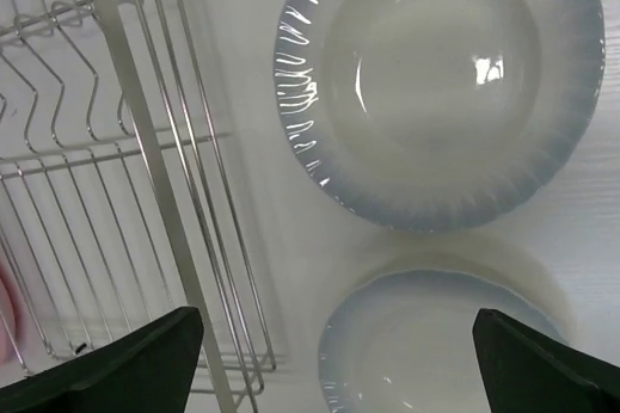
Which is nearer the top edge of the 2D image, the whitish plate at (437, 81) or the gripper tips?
The whitish plate at (437, 81).
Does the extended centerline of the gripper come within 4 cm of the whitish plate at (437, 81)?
No.
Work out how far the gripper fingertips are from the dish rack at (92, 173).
35.4 cm.
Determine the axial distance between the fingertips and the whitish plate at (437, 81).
18.6 cm.
